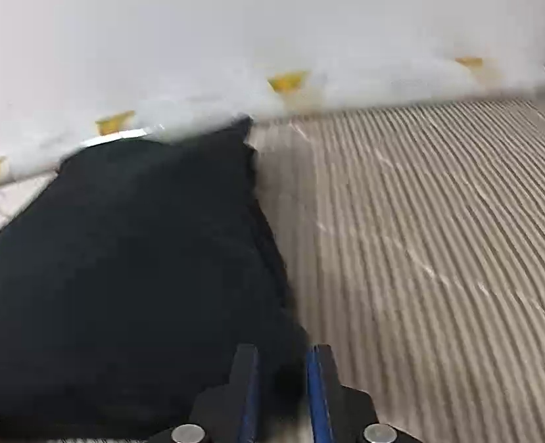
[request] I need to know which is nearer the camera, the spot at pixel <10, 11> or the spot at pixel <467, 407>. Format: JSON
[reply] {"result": "spot at pixel <467, 407>"}
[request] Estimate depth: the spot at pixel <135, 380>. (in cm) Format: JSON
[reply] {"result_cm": 16.8}
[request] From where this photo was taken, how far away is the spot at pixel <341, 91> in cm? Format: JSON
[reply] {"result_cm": 48.0}
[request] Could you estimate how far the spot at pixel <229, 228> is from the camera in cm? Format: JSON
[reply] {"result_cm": 24.4}
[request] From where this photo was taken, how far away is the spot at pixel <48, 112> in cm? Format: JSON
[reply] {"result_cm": 56.4}
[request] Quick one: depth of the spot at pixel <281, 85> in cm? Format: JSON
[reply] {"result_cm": 49.9}
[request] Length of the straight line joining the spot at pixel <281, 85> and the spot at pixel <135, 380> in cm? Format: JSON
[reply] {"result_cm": 41.8}
